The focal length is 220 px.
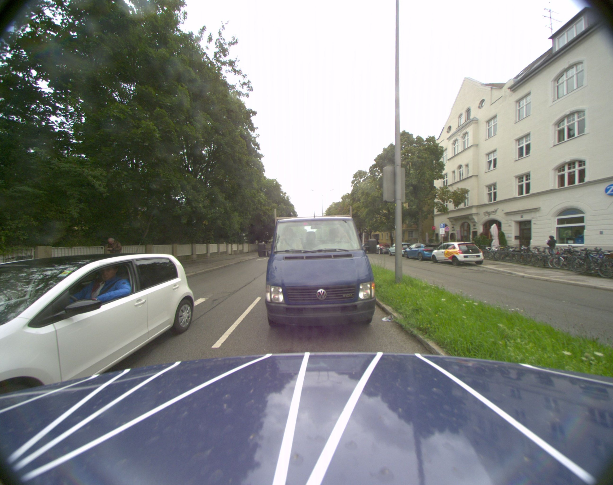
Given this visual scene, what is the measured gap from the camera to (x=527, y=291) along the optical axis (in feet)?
23.9

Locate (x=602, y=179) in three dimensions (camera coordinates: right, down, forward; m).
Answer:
(19.62, -4.36, 14.34)

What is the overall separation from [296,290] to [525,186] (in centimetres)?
2650

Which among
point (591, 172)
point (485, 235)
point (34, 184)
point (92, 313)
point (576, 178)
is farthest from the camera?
point (485, 235)

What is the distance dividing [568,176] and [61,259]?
3214 centimetres

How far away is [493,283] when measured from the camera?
342 inches

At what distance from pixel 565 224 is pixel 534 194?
3.38 m

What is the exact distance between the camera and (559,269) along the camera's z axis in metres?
10.8

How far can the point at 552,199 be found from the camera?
17.2m

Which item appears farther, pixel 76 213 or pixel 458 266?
pixel 458 266

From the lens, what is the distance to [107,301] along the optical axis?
2741mm

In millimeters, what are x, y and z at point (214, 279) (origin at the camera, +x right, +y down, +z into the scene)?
(-4665, 1718, 10812)

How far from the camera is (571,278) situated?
8974 mm

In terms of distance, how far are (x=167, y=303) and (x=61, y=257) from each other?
1007cm

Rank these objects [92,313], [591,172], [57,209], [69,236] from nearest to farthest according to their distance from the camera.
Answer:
[92,313]
[57,209]
[69,236]
[591,172]

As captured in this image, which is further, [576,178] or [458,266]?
[576,178]

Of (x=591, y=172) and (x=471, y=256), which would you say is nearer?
(x=471, y=256)

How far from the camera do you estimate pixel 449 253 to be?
14729 mm

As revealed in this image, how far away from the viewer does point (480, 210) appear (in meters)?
24.5

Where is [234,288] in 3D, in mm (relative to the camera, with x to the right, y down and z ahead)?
(-2846, 1694, 8420)

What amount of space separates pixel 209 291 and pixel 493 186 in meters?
28.9

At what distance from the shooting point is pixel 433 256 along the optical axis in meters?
16.6

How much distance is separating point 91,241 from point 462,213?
3393 cm
